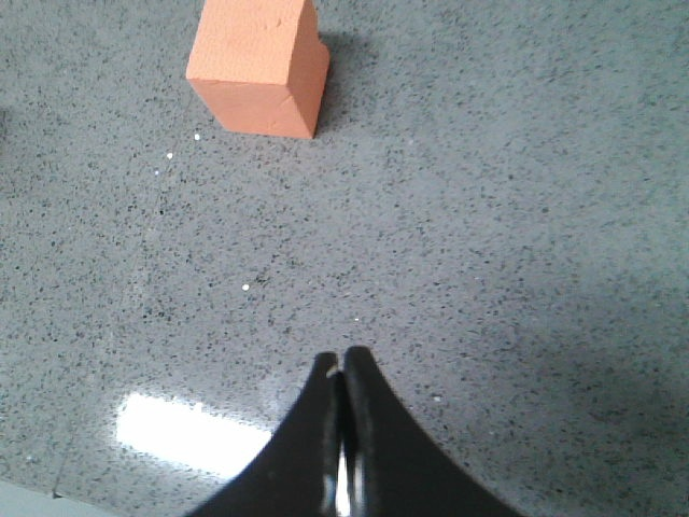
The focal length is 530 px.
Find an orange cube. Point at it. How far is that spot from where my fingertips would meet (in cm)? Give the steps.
Where the fingertips would meet: at (354, 391), depth ≈ 11.7 cm
Orange cube: at (259, 59), depth ≈ 28.7 cm
Forward = object depth - fingertip depth = 28.7 - 11.7 = 17.0 cm
Right of the fingertips ≈ -4.7 cm
Down from the fingertips ≈ -13.2 cm
Straight-line distance = √(forward² + right² + down²) = √(17.0² + (-4.7)² + (-13.2)²) = 22.0 cm
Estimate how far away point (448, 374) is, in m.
0.286
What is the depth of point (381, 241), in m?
0.313
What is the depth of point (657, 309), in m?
0.276
